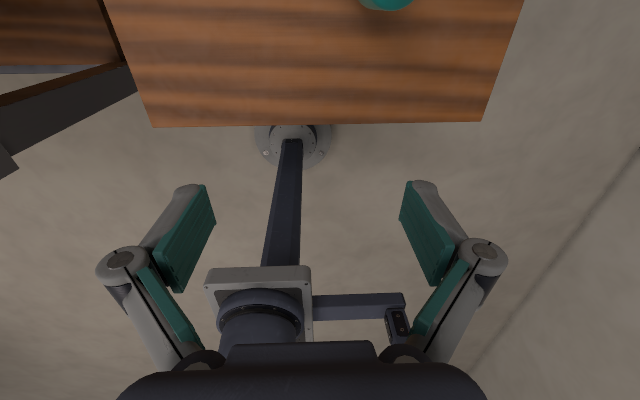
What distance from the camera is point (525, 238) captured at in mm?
1776

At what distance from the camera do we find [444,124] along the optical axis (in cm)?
128.7

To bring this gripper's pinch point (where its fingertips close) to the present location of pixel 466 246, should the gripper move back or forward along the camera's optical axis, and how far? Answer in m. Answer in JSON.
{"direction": "back", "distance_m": 0.043}

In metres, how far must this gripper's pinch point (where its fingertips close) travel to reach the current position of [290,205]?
0.66

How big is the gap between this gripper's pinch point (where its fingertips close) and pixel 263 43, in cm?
38.7

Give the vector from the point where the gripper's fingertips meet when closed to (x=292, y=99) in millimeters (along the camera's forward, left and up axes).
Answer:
(338, 42, 179)

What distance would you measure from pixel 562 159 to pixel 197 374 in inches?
75.62

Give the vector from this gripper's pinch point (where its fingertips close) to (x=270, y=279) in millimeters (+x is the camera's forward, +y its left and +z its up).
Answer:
(247, 65, -113)

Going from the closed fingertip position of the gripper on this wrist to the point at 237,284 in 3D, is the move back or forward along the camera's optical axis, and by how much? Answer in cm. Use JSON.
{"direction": "forward", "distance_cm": 24.3}

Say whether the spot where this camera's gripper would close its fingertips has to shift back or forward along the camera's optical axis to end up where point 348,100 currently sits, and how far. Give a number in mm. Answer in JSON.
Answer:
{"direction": "forward", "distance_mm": 343}

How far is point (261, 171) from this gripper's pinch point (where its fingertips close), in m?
1.31

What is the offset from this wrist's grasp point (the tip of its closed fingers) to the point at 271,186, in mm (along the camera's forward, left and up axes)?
(1323, 258, 74)

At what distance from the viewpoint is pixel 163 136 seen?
1.27 m

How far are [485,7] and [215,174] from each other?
1.29 meters

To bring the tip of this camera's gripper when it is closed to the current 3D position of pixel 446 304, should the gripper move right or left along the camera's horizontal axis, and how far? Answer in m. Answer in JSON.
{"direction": "right", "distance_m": 0.043}

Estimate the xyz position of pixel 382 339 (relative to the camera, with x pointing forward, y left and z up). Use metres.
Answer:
(2.514, -0.588, -1.312)

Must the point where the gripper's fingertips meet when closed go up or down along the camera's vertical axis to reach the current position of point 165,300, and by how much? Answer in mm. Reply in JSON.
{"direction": "down", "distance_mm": 29}

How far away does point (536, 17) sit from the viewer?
1.04 m

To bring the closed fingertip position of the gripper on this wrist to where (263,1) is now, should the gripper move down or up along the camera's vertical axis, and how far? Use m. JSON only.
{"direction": "up", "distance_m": 0.291}

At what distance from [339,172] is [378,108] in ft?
3.06
